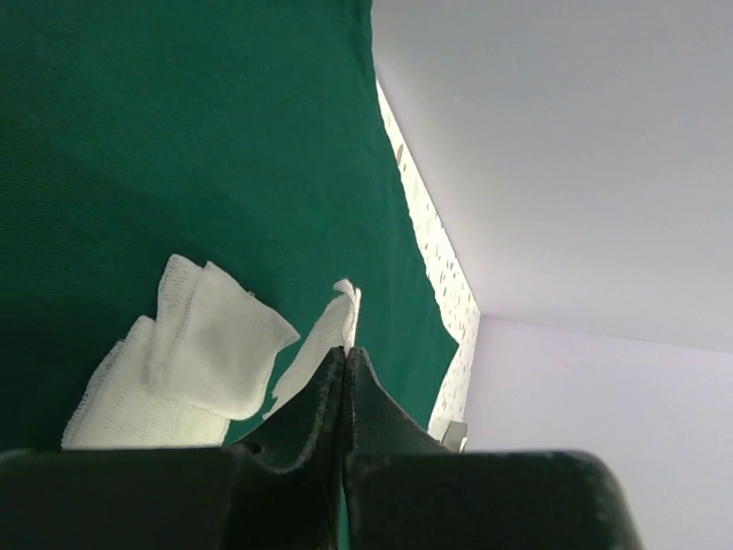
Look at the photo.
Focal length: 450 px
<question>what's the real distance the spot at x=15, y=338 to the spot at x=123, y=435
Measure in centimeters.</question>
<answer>4.4 cm.</answer>
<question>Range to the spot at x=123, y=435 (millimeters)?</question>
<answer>131 mm.</answer>
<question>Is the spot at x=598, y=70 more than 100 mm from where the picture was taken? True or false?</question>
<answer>True.</answer>
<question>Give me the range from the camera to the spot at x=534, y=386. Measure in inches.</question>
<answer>38.6 in.</answer>
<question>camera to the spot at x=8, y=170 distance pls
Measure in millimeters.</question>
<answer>97 mm.</answer>
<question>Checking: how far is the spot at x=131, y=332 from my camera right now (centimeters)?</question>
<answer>13.1 cm.</answer>
